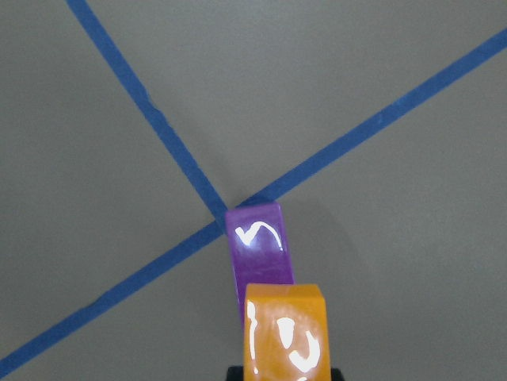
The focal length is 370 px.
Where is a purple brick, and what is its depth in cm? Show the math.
Position in the image: (256, 228)
Edges: (233, 267), (290, 258)
Size in the image = sqrt((290 - 233)**2 + (267 - 258)**2) = 58 px
Real size ~ 3.0 cm
Depth = focal length * real size / size in the image = 370 * 3.0 / 58 = 19.1 cm
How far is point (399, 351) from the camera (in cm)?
22.0
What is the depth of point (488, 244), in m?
0.217
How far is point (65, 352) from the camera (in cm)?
22.3
